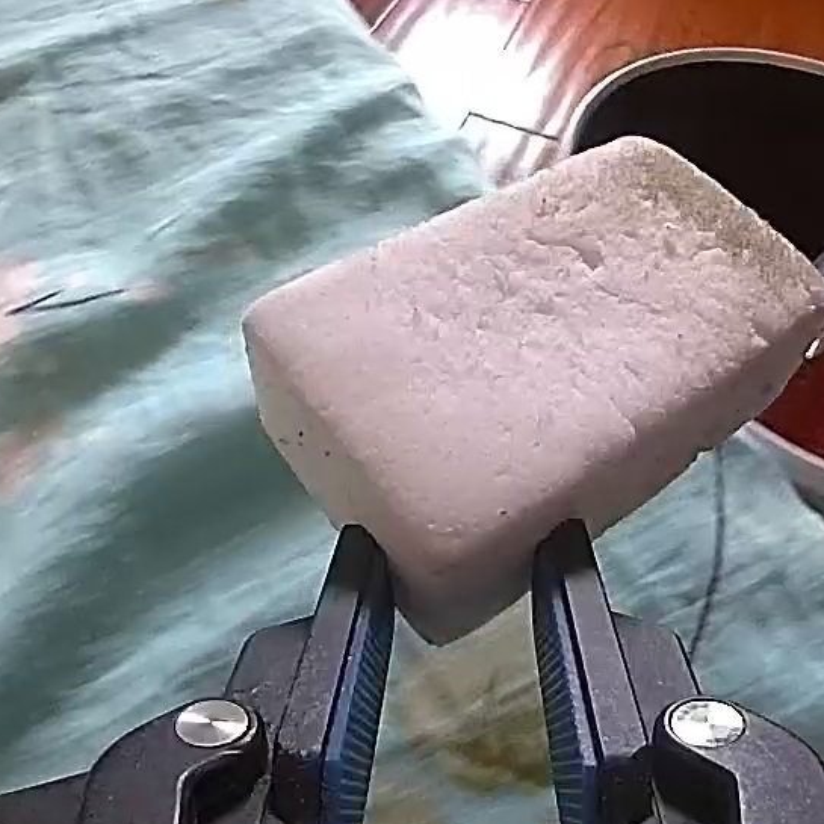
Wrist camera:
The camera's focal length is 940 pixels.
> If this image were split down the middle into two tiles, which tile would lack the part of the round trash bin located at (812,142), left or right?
left
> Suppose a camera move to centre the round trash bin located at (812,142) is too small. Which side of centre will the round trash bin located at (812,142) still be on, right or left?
right
